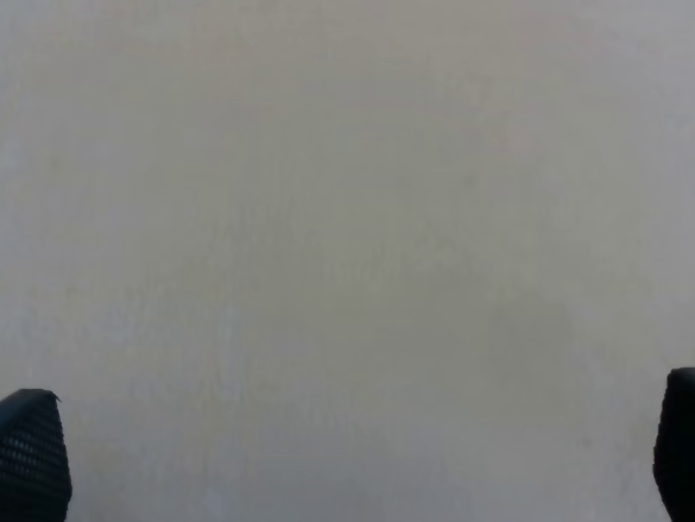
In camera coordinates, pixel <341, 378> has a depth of 38 centimetres.
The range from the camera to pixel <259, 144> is 47 centimetres.
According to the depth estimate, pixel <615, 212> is 45 centimetres from the camera.
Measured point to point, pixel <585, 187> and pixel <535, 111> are 7 centimetres apart.
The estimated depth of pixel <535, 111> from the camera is 49 centimetres.
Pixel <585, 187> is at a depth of 46 centimetres.
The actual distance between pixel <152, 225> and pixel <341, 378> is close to 15 centimetres.
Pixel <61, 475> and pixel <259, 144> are 36 centimetres apart.
